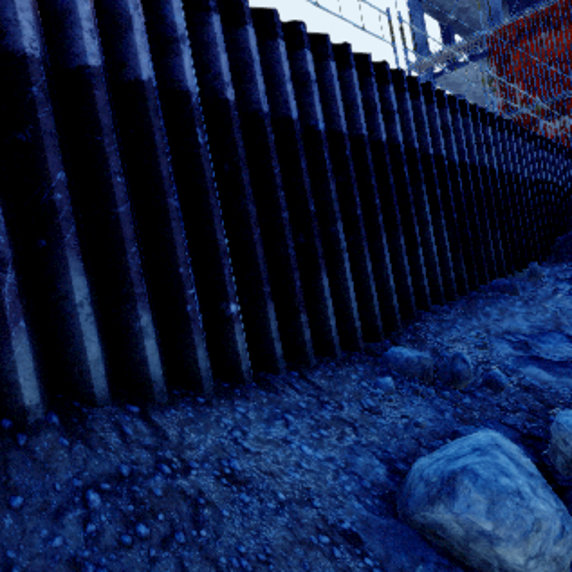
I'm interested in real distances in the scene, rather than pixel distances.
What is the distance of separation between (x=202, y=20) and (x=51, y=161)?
2476 mm

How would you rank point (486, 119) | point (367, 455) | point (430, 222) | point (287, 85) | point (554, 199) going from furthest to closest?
point (554, 199) > point (486, 119) > point (430, 222) > point (287, 85) > point (367, 455)

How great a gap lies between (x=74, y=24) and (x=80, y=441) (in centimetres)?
318

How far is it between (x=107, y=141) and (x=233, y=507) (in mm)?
2969

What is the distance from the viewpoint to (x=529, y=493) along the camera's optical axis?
12.0 ft

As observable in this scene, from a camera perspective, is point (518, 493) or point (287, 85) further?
point (287, 85)

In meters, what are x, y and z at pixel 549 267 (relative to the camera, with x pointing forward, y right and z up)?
(11.01, 5.18, 0.32)

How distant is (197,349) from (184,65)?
2606 millimetres

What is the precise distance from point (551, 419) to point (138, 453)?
4.46m

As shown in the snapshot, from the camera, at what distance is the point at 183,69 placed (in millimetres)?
5556

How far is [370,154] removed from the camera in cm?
789

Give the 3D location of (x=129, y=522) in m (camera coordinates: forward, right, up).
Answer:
(3.55, -0.96, -1.48)

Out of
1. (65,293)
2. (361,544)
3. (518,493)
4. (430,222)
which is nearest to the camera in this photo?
(518,493)

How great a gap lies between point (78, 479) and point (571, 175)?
16.8 meters

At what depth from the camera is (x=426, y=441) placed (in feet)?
17.5

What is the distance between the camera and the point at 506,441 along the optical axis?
14.1 feet

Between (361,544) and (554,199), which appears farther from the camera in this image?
(554,199)

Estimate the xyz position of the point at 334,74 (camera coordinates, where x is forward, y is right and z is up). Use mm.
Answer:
(7531, 648, 2627)

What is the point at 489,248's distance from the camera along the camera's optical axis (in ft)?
35.4

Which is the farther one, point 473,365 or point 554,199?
point 554,199

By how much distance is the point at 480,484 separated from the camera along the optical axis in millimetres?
3534

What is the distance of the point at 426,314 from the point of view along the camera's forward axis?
27.3ft

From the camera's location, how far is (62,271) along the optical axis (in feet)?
14.1
